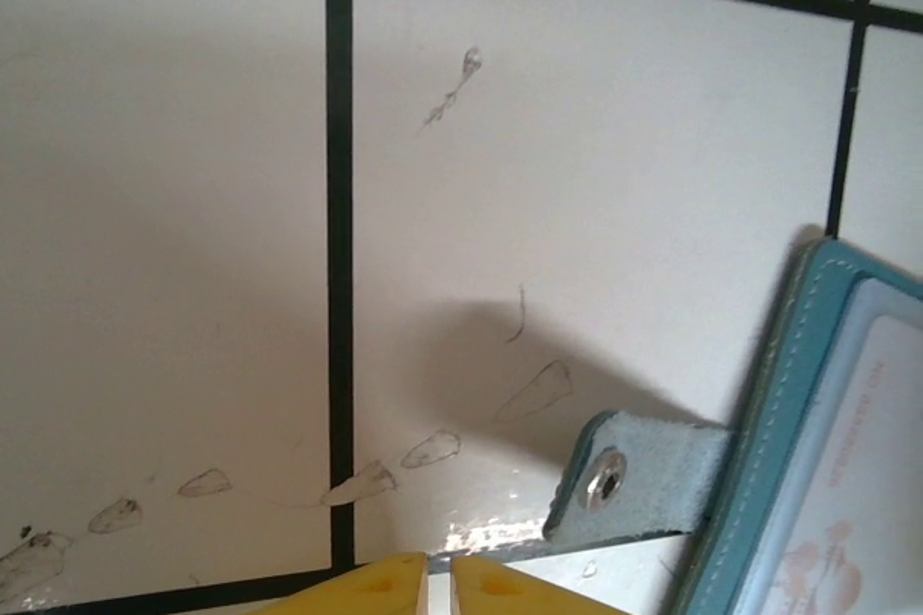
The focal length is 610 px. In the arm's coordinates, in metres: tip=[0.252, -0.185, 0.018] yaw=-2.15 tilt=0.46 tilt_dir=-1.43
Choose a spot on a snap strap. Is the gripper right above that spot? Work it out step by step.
Snap strap: at (642, 473)
Where the gripper would land: (416, 552)
Gap right in the image ≈ 0.045 m
Gap up in the image ≈ 0.010 m
Image right, in the arm's axes = (cos(yaw), sin(yaw)) = (cos(-2.15), sin(-2.15)) = (-0.547, -0.837)
Image up, in the arm's axes = (-sin(yaw), cos(yaw)) = (0.837, -0.547)
Move = gap right × image right + gap up × image up = 0.045 × (-0.547, -0.837) + 0.010 × (0.837, -0.547) = (-0.016, -0.043) m
Target = tip + move = (0.252, -0.185) + (-0.016, -0.043) = (0.236, -0.228) m
Length of the move = √((-0.016)² + (-0.043)²) = 0.046 m
Lined up (within 0.02 m)? 0.046 ≥ 0.02, so no
